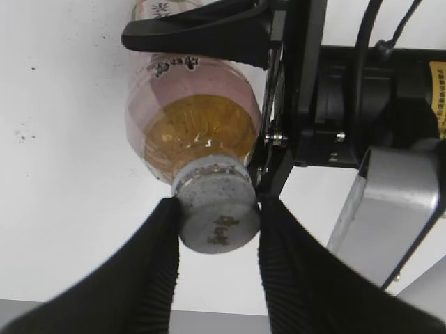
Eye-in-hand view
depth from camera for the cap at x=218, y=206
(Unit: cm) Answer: 11.1 cm
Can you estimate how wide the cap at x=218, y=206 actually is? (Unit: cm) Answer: 2.5 cm
